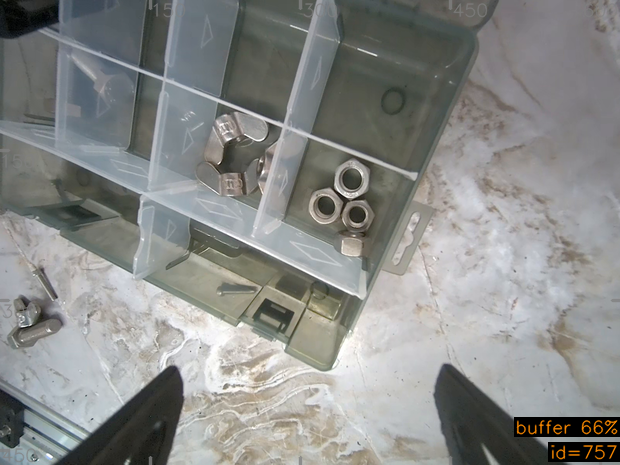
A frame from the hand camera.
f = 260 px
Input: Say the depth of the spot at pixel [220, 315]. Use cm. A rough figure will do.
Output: 19
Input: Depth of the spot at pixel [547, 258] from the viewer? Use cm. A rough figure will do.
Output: 18
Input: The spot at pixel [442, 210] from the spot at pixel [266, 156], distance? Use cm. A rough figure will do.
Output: 13
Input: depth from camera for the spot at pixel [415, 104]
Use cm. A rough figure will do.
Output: 17
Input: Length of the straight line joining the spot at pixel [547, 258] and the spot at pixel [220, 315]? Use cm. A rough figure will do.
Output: 23
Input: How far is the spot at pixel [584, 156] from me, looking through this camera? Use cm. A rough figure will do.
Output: 16
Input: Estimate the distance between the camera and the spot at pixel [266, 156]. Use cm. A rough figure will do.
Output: 18
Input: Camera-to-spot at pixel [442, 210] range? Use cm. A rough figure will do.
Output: 18
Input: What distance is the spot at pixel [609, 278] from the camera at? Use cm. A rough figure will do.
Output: 17
